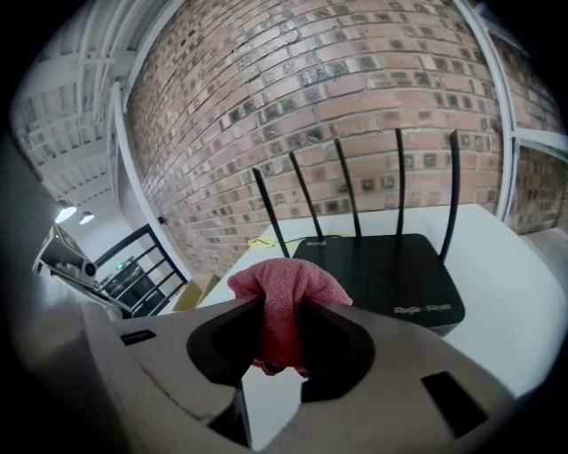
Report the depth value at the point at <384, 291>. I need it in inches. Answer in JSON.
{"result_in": 5.5}
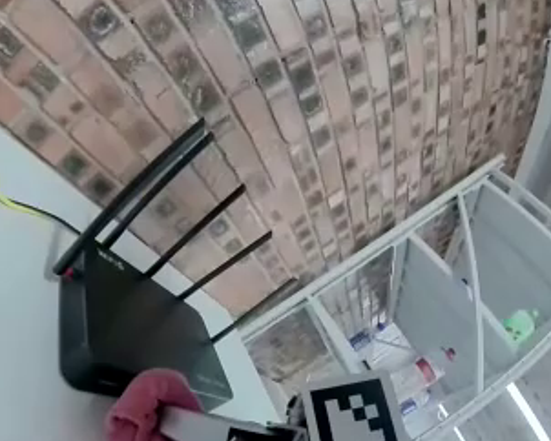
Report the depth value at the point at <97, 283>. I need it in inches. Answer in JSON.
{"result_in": 9.4}
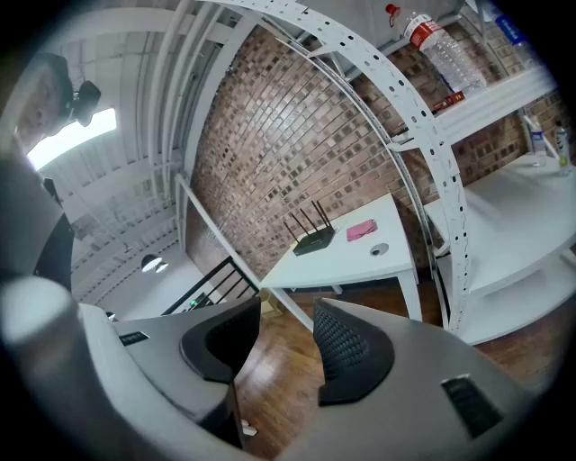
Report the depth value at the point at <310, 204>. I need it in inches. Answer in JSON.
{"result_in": 42.8}
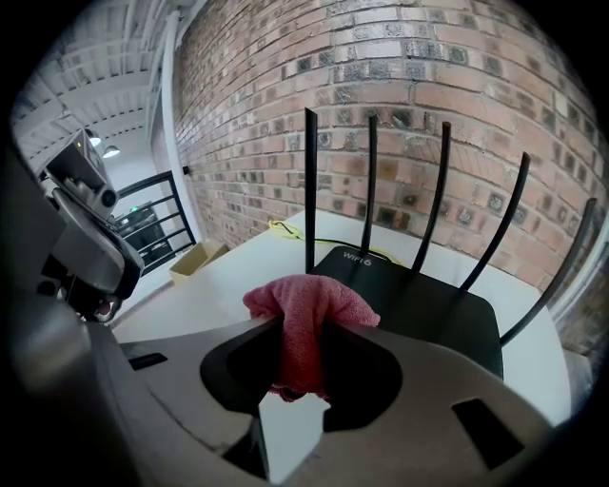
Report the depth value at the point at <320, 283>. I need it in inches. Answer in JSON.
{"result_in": 4.2}
